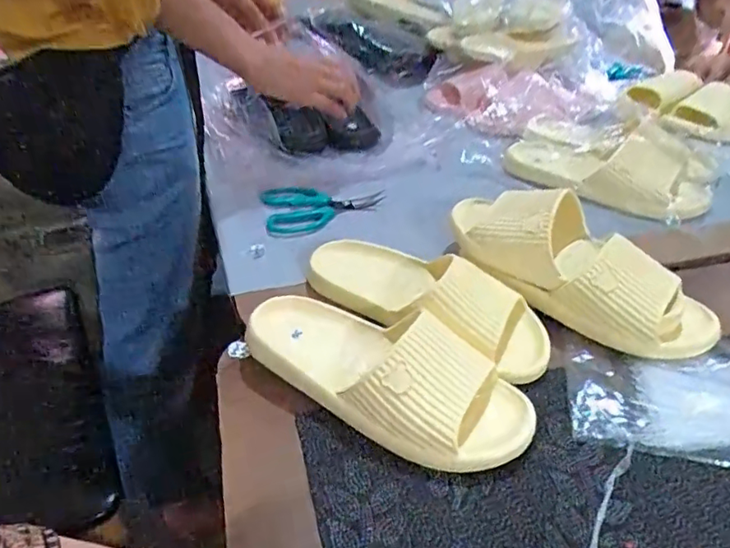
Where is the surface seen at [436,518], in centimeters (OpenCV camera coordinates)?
(5.0, 17.1, 40.1)

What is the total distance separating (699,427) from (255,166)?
56.2 cm

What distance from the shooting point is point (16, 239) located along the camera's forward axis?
120.1 centimetres

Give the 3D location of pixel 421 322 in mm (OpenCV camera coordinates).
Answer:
(45, 38, 456)

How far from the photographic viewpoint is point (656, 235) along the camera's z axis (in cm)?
70.0

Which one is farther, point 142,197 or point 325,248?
point 142,197

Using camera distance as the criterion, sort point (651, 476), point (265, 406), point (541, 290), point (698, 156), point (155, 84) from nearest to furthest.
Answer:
point (651, 476), point (265, 406), point (541, 290), point (155, 84), point (698, 156)

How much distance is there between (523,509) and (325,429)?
15.8 cm

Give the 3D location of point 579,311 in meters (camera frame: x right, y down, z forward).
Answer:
(0.200, 0.035, 0.535)

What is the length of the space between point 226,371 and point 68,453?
0.599 metres

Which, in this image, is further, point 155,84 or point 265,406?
point 155,84

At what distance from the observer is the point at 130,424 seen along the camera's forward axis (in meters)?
0.912

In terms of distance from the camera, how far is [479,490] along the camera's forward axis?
1.369 ft

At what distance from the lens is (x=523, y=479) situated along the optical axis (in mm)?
427

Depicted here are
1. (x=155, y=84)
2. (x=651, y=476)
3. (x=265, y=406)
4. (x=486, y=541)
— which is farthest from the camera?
(x=155, y=84)

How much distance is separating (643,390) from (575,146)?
0.381 m

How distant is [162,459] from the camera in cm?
89.9

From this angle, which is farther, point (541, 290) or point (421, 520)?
point (541, 290)

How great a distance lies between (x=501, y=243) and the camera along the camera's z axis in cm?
56.9

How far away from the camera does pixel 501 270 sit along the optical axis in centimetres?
57.9

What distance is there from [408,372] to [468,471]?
84 millimetres

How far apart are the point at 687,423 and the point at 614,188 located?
1.112ft

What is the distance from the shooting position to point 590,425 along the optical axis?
0.465m
